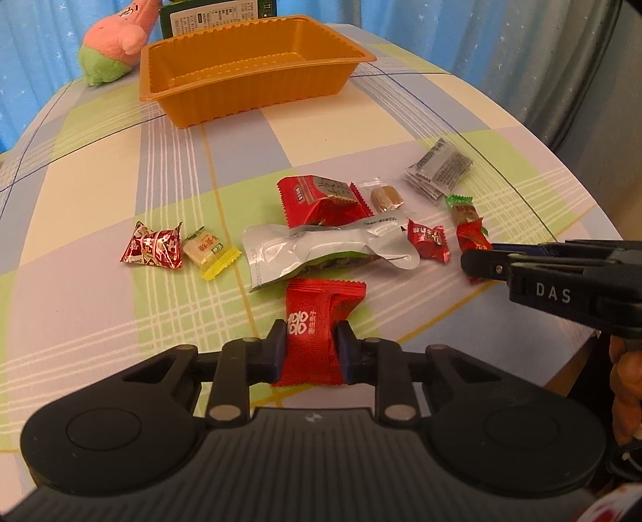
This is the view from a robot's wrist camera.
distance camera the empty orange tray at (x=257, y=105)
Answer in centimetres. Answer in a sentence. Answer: I'd say 31.4 cm.
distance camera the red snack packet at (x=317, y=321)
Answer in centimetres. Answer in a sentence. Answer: I'd say 14.5 cm.
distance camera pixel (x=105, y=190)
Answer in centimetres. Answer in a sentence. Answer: I'd say 24.1 cm.
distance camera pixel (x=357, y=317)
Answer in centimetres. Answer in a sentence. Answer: I'd say 18.3 cm.
